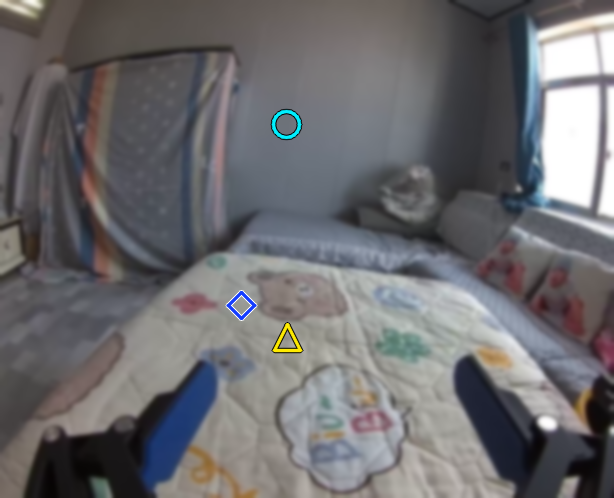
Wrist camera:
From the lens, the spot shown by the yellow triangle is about 0.44 meters away.
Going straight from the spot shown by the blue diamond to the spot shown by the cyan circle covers 2.11 meters.
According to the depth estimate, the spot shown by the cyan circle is 2.30 meters from the camera.
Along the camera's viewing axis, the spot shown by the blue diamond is 0.52 meters out.
